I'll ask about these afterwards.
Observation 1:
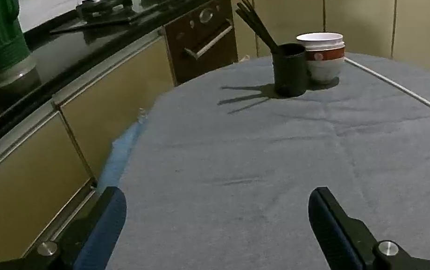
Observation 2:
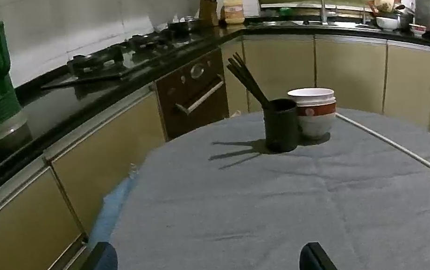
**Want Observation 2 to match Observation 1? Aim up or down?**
down

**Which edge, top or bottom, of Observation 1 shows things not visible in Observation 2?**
bottom

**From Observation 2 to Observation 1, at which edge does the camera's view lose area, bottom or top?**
top

